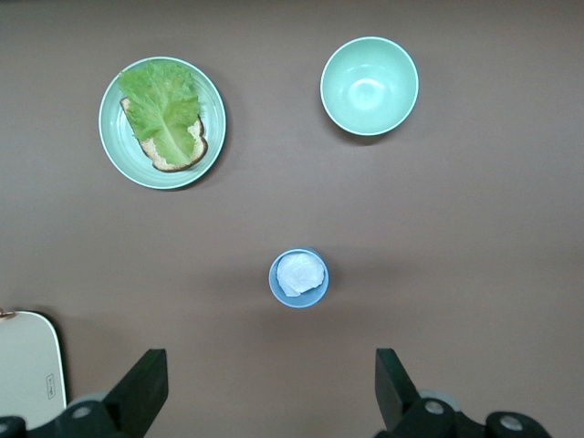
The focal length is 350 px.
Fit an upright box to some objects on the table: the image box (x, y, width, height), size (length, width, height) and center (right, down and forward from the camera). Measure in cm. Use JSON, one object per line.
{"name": "mint green bowl", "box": [320, 36, 99, 100], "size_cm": [13.3, 13.1, 4.6], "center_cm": [11.0, -19.2, 52.0]}
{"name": "light green plate", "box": [99, 57, 127, 133], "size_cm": [20.1, 19.8, 1.9], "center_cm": [-20.3, -14.9, 55.8]}

